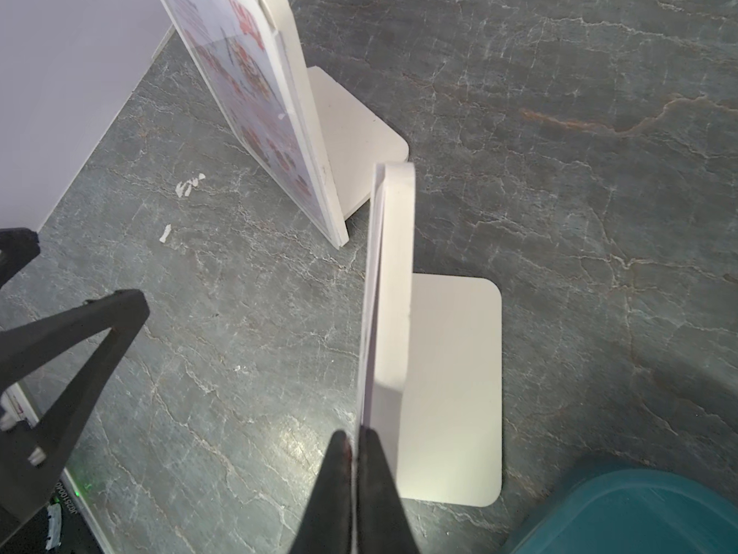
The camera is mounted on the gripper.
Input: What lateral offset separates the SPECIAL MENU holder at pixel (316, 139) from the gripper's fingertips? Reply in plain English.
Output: 2.0 centimeters to the left to line up with the SPECIAL MENU holder at pixel (316, 139).
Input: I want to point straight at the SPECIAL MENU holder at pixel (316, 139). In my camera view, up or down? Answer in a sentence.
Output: It has to go up to point at the SPECIAL MENU holder at pixel (316, 139).
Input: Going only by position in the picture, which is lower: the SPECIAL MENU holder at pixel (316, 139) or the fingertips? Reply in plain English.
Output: In the picture, the fingertips appear lower than the SPECIAL MENU holder at pixel (316, 139).
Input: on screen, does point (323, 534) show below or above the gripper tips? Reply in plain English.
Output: In the photo, point (323, 534) is below the gripper tips.
